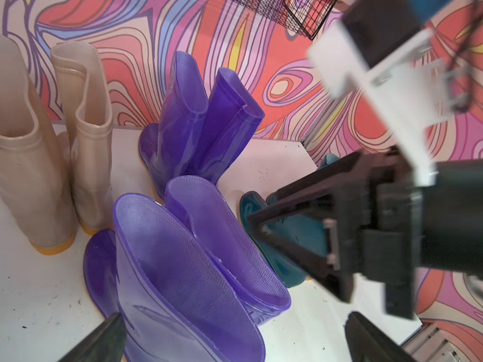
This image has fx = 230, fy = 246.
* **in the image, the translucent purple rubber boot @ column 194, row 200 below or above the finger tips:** above
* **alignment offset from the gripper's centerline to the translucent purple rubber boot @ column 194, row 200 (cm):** left: 4.4, down: 2.7
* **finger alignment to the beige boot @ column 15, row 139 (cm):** left: 18.9, up: 4.3
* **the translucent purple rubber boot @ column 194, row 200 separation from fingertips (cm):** 16.7
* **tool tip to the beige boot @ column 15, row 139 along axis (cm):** 13.2
